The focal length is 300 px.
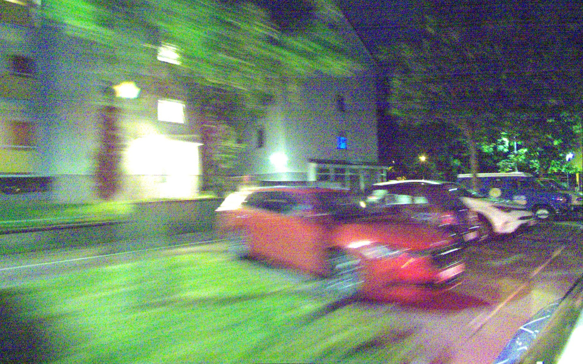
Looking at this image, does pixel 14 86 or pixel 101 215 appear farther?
pixel 14 86

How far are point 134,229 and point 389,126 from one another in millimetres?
27884

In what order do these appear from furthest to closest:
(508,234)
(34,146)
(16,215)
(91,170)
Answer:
1. (34,146)
2. (91,170)
3. (16,215)
4. (508,234)

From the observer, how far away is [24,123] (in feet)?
42.7

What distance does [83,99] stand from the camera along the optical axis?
39.1ft

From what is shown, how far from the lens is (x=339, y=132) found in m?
22.4

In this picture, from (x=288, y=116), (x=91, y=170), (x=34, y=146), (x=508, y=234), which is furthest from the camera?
(x=288, y=116)

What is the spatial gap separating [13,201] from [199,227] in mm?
6736

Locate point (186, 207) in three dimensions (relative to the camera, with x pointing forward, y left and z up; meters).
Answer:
(9.76, 3.28, -0.89)

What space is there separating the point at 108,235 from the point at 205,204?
2928mm

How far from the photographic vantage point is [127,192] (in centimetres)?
1281

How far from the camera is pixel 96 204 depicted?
9.75 m

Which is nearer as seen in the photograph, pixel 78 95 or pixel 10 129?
pixel 78 95

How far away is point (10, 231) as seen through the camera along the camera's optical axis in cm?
700

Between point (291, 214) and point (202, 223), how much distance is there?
19.5 feet

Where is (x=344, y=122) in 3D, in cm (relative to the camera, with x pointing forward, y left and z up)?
(2253, -422, 403)

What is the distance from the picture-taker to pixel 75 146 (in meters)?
11.7

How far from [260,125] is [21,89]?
1228 cm

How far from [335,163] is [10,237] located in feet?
56.1

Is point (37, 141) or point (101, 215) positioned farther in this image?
point (37, 141)

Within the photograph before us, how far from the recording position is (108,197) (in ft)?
37.3

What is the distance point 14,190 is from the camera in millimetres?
12550

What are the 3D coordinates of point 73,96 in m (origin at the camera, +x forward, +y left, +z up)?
(11.69, 8.33, 3.08)
